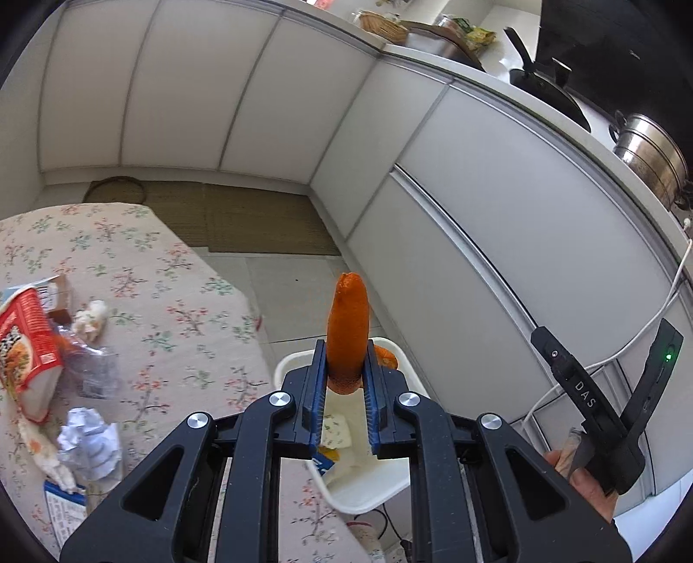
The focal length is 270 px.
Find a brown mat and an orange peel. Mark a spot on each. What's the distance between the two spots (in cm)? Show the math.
Brown mat: pixel (260, 225), depth ≈ 90.2 cm
Orange peel: pixel (348, 329), depth ≈ 9.6 cm
Difference across the image ≈ 37.7 cm
Depth difference = 90.2 - 9.6 = 80.6 cm
Total distance = √(difference across the image² + depth difference²) = √(37.7² + 80.6²) = 89.0 cm
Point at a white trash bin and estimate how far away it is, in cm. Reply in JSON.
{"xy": [373, 490], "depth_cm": 29.0}
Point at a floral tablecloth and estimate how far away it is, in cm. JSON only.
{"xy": [173, 312], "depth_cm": 28.6}
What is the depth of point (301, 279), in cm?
82.7
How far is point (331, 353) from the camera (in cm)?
10.1
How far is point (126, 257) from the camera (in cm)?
28.9
